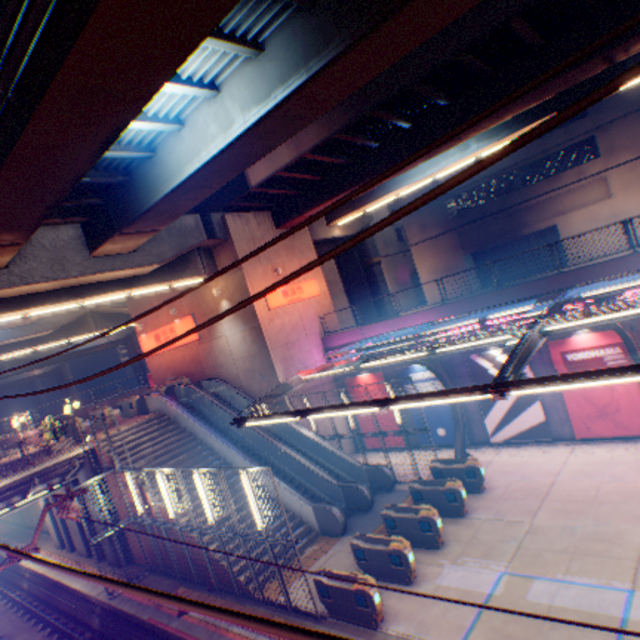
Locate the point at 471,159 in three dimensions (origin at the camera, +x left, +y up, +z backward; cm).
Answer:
(-785, 843, -2678)

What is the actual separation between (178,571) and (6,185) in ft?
51.0

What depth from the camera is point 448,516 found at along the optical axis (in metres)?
17.7

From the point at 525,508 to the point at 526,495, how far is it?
987mm

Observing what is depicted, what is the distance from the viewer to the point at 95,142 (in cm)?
1038

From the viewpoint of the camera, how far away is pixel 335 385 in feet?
92.6

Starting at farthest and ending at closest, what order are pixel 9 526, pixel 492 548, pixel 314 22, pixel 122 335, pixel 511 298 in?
pixel 122 335
pixel 9 526
pixel 511 298
pixel 492 548
pixel 314 22

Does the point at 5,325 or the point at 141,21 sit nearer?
the point at 141,21

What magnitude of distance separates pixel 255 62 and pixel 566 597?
50.5 feet

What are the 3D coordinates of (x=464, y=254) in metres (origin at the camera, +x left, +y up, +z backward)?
(-12.29, 5.59, -43.49)

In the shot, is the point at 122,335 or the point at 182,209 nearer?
the point at 182,209

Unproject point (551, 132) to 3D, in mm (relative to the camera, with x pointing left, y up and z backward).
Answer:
(-16835, 13708, -38126)

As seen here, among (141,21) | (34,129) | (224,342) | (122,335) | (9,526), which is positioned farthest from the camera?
(122,335)

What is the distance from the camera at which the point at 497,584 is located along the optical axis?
13303mm

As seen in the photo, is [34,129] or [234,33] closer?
[34,129]

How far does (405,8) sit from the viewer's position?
996 cm

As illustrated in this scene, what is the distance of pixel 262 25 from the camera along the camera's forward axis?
1124 centimetres

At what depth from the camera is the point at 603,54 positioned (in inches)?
688

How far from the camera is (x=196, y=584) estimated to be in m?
17.7

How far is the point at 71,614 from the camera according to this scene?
20.6 m

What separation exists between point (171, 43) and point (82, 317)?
29.5 metres

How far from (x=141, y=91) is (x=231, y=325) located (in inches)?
698

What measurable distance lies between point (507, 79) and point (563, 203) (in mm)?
22442
